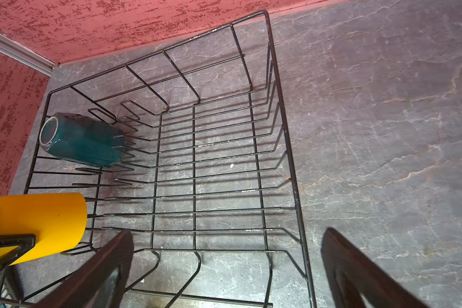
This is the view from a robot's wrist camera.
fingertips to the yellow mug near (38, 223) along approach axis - 0.113 m.
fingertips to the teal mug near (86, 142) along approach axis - 0.227 m.
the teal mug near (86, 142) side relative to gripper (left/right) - Left.
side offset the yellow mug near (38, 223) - 0.246 m to the left.
